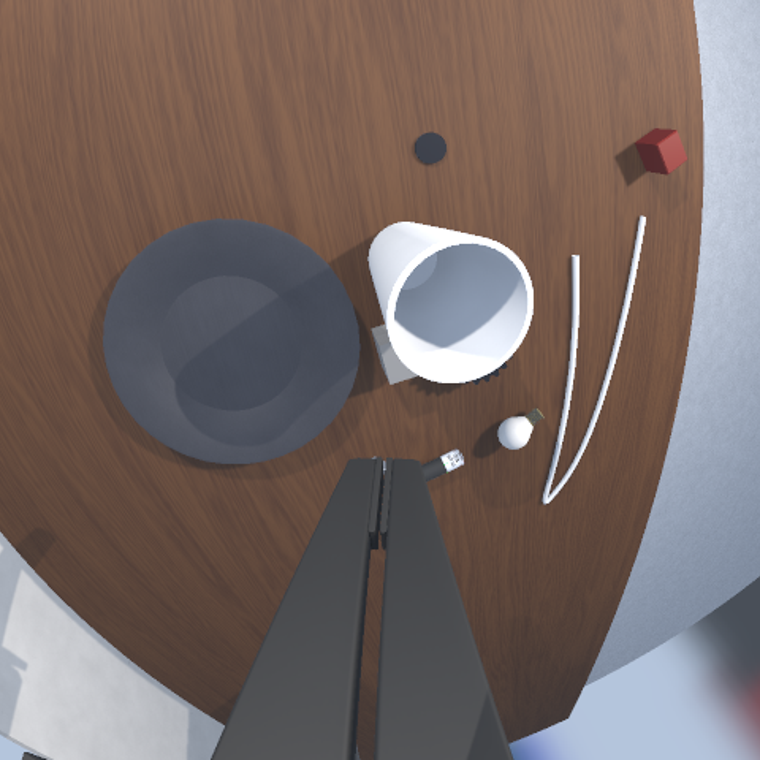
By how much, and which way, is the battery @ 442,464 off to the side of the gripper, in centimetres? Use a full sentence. The sideways correction needed to align the end effector with the battery @ 442,464 is 2.1 centimetres right.
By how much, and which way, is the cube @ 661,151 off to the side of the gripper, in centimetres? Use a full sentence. The sideways correction needed to align the end effector with the cube @ 661,151 is 17.7 centimetres right.
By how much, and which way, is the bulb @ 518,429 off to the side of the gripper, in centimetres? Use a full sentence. The sideways correction needed to align the end effector with the bulb @ 518,429 is 8.1 centimetres right.
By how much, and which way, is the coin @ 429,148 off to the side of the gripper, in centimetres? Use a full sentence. The sideways correction needed to align the end effector with the coin @ 429,148 is 1.2 centimetres right.
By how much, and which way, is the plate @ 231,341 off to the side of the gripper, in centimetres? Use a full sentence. The sideways correction needed to align the end effector with the plate @ 231,341 is 11.4 centimetres left.
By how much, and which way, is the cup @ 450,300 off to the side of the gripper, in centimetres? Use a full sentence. The sideways correction needed to align the end effector with the cup @ 450,300 is 2.3 centimetres right.
